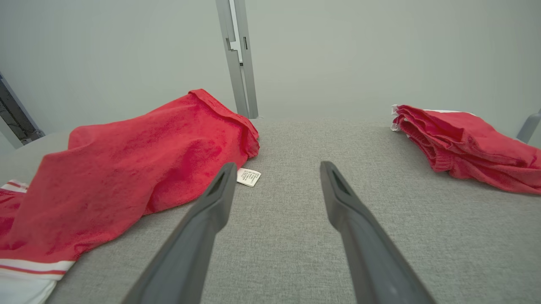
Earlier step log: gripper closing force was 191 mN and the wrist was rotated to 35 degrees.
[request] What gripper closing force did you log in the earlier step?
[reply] 191 mN
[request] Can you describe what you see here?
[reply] Two red pieces of fabric with white trim lie on a grey textured surface, one on the left and a folded one on the right, with two dark gripper fingers in the foreground and a pale wall behind.
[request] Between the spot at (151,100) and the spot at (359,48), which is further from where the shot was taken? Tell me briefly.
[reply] The spot at (151,100) is further away.
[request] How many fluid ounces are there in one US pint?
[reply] One US pint contains 16 US fluid ounces.
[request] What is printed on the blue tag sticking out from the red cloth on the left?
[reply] The tag sticking out from the red cloth on the left is white, not blue.
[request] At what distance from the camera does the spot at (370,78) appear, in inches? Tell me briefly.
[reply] I'd say 25.8 inches.
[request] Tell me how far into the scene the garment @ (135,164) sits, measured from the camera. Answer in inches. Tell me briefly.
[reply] 8.3 inches or so.
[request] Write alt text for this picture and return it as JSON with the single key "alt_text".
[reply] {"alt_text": "Gripper fingers over a grey fabric-like surface with red and white cloth items on either side"}
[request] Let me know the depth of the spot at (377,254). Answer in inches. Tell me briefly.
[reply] Maybe 2.4 inches.
